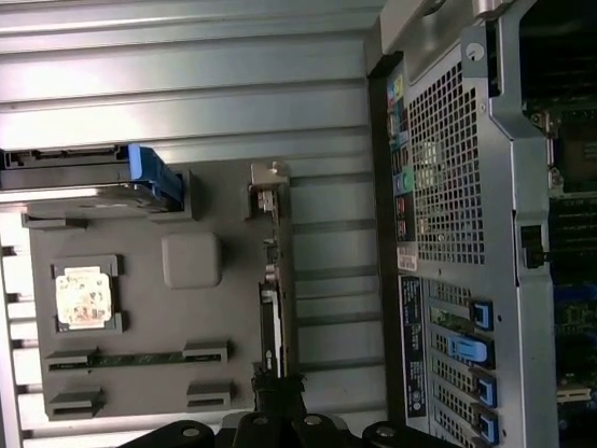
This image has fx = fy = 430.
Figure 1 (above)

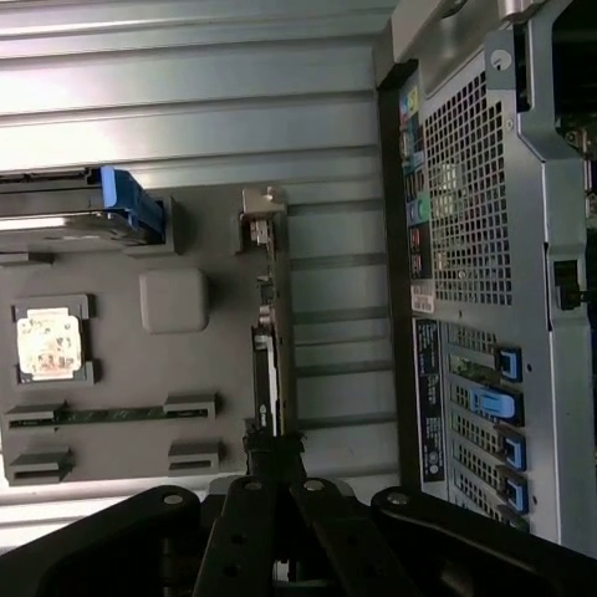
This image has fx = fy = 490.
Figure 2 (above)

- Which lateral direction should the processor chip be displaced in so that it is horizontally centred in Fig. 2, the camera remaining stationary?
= right
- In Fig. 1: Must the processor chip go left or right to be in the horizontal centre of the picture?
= right
